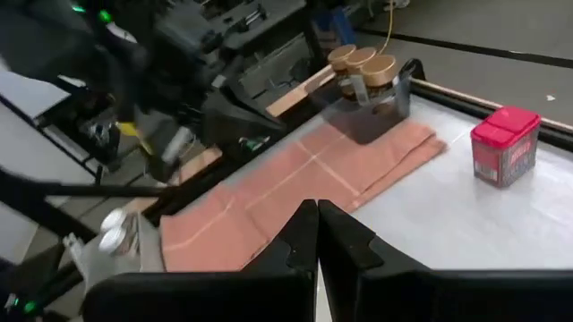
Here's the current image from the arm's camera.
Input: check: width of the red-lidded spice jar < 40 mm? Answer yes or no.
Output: No.
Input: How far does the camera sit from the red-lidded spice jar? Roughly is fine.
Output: Approx. 329 mm.
